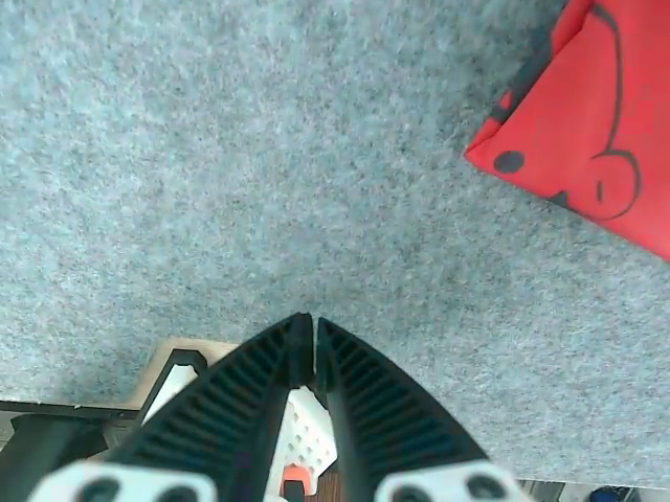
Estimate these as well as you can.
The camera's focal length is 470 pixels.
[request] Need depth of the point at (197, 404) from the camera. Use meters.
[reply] 0.094 m.
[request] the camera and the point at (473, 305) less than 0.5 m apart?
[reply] Yes.
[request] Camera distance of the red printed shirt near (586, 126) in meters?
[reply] 0.150 m.
